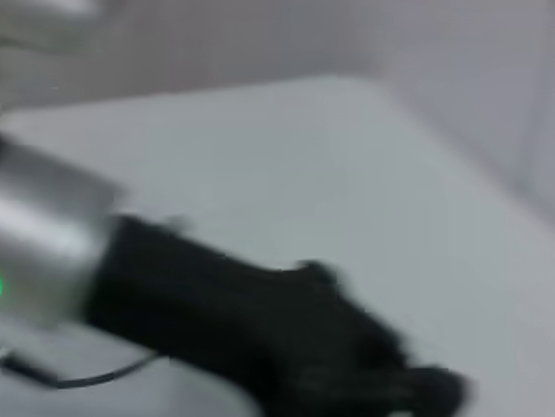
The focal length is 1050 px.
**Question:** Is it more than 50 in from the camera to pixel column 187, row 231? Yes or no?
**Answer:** no

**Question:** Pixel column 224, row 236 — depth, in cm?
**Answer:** Somewhere near 61 cm.

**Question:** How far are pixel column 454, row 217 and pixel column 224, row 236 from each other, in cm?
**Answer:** About 15 cm.

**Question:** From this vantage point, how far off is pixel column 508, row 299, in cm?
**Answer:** Depth: 58 cm.

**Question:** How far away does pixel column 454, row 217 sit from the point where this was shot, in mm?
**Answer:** Somewhere near 654 mm.

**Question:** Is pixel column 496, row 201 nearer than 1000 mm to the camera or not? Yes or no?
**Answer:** yes

